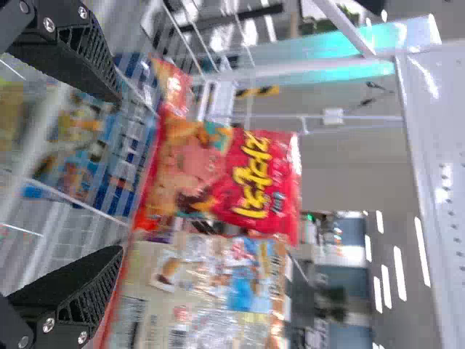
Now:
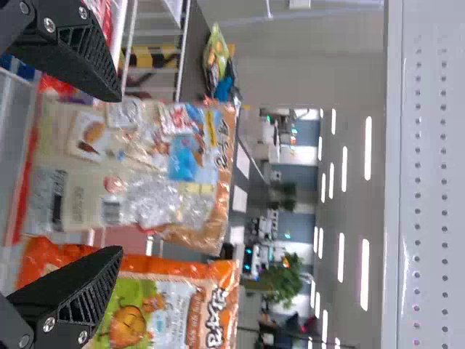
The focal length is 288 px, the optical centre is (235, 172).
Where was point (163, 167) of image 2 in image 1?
[224, 297]
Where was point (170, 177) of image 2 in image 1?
[229, 306]
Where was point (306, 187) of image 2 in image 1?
[357, 293]
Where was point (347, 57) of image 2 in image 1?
[384, 163]
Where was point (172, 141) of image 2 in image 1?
[232, 273]
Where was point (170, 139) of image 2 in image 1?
[230, 271]
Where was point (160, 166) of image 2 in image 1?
[221, 296]
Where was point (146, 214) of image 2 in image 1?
[208, 343]
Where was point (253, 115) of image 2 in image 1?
hidden
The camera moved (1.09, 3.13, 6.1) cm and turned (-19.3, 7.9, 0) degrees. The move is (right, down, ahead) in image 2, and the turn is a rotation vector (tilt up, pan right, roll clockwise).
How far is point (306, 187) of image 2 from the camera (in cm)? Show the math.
In image 1: (357, 293)
Lens distortion: small
Corrected for the turn = (357, 293) rotated by (19.3, -7.9, 0) degrees = (305, 187)
Shift in x = 305 − 306 = -1 px, too small to triangulate
Depth ≈ 862.0 cm
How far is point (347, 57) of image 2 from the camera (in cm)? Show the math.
In image 1: (384, 163)
Lens distortion: small
Corrected for the turn = (384, 163) rotated by (19.3, -7.9, 0) degrees = (345, 65)
Shift in y = 65 − 57 = 8 px, too small to triangulate
Depth ≈ 154.2 cm
